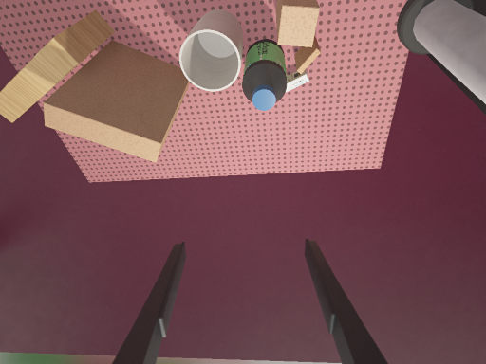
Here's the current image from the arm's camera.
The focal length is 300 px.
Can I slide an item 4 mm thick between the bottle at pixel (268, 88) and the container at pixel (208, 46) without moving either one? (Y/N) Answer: Y.
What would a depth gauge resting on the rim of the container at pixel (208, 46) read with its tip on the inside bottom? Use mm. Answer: 103
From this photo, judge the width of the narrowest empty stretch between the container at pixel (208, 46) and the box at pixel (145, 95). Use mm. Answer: 39
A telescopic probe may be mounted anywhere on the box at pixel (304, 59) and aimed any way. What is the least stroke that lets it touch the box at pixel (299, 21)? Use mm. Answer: 34
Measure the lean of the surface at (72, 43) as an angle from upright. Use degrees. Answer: 0
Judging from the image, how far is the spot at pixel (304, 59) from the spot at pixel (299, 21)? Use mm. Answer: 116
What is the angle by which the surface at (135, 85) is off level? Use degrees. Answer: 90
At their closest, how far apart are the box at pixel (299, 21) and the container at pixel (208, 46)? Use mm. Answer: 50
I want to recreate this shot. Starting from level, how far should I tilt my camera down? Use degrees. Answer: 46
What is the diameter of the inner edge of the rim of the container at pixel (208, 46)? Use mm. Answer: 73
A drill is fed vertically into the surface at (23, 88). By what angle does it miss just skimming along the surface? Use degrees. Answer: 90
